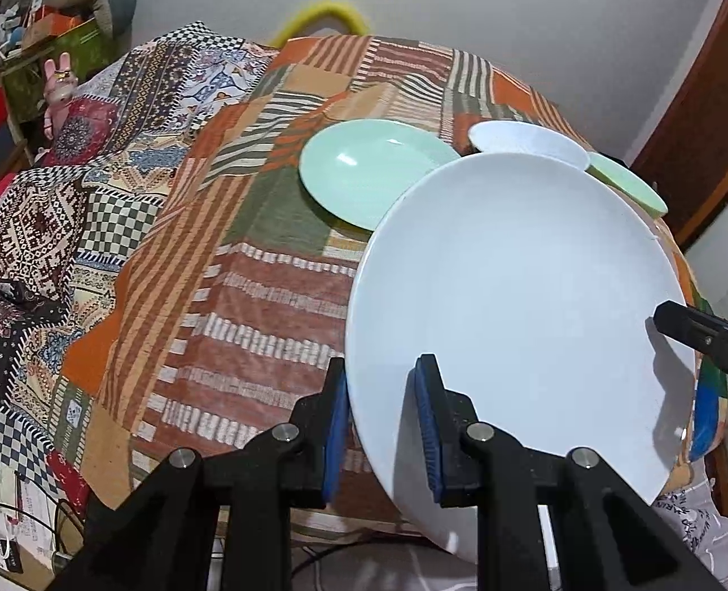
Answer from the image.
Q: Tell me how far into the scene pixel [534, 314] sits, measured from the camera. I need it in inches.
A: 5.9in
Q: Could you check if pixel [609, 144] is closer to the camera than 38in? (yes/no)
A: No
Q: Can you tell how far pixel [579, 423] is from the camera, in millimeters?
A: 131mm
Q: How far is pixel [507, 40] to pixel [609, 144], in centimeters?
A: 113.4cm
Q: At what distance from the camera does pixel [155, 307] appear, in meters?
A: 0.271m
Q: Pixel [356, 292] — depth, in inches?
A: 4.8in
